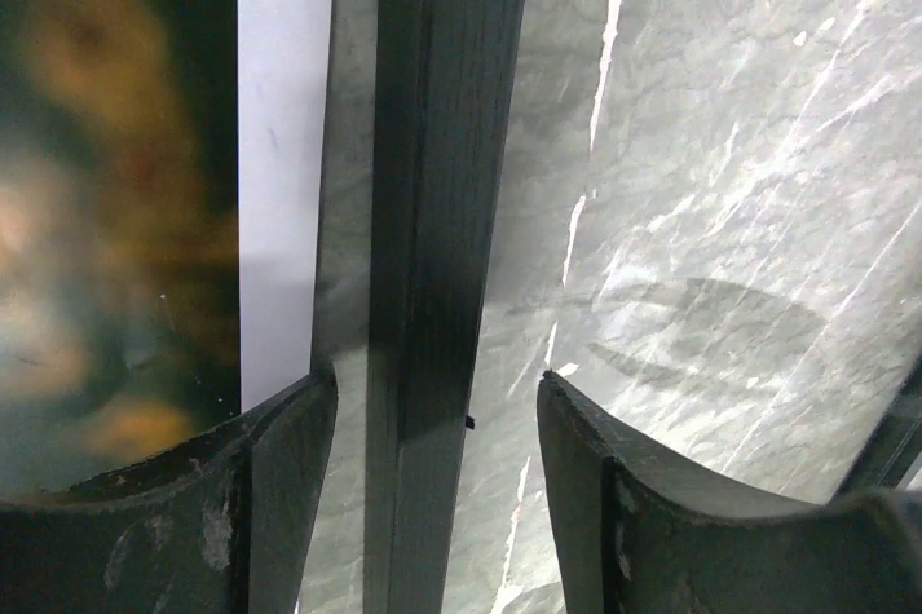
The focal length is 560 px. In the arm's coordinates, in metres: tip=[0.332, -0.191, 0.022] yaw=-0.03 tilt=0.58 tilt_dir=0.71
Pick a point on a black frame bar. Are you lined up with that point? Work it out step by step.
Black frame bar: at (446, 39)
Spot straight below the gripper: (432, 379)
Offset right in the image ≈ -0.001 m
Offset up in the image ≈ 0.083 m
Image right, in the arm's axes = (cos(yaw), sin(yaw)) = (cos(-0.03), sin(-0.03)) = (1.000, -0.030)
Image up, in the arm's axes = (-sin(yaw), cos(yaw)) = (0.030, 1.000)
Move = offset right × image right + offset up × image up = -0.001 × (1.000, -0.030) + 0.083 × (0.030, 1.000) = (0.001, 0.083) m
Goal = tip + move = (0.332, -0.191) + (0.001, 0.083) = (0.333, -0.108) m
Length of the move = √(0.001² + 0.083²) = 0.083 m
Lined up (within 0.02 m)? 0.083 ≥ 0.02, so no
